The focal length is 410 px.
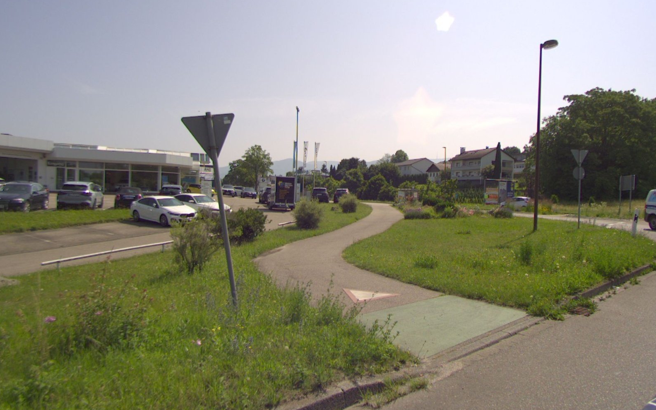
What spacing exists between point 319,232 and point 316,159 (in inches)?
1590

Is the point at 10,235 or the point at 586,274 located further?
the point at 10,235

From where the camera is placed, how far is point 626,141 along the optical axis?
72.5 metres

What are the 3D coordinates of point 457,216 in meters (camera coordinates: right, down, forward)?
(8.00, 0.68, 25.38)

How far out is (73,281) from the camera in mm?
9706

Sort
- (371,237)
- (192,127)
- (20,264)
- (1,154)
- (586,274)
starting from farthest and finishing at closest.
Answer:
(1,154) → (371,237) → (20,264) → (586,274) → (192,127)

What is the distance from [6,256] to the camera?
14.1m

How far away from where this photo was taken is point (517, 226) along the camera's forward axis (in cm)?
2026

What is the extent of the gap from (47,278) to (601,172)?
84.0 m

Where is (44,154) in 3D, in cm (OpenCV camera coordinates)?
(-2982, -516, 4347)

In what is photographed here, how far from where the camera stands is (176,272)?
8.99 m

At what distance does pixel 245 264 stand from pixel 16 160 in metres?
48.9

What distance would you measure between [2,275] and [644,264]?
1437 cm

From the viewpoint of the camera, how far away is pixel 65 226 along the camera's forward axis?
2054cm

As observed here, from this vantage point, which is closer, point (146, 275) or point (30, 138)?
point (146, 275)

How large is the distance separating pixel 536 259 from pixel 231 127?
21.0 ft

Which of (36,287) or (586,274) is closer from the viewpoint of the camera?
(586,274)

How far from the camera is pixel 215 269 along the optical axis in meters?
8.96

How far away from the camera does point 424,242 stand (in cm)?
1498

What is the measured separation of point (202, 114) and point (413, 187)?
2507 inches

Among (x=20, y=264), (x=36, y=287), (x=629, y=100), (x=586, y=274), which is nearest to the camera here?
(x=586, y=274)

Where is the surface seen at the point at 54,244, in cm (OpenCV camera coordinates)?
(-1060, 147, 1603)

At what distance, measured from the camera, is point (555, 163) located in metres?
75.7
